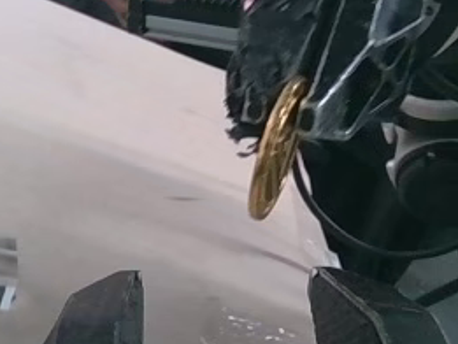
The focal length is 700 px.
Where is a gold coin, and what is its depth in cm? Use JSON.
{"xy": [278, 146], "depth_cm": 10.6}
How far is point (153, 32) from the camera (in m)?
0.195
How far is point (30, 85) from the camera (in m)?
0.470
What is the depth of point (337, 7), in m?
0.136
